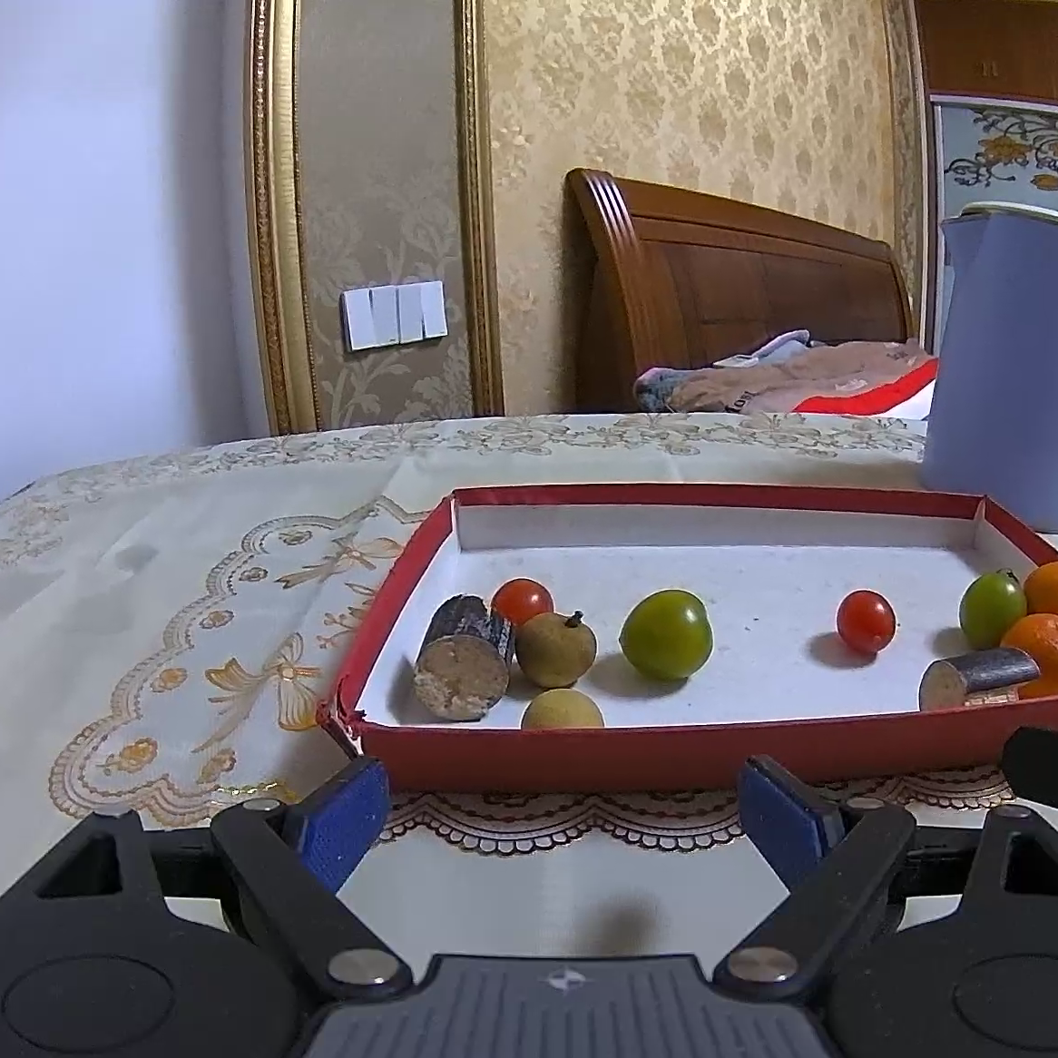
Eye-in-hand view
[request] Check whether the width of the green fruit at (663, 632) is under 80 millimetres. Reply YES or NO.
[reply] YES
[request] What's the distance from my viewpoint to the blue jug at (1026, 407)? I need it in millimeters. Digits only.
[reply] 376
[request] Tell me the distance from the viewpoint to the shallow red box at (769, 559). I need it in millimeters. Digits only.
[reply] 346
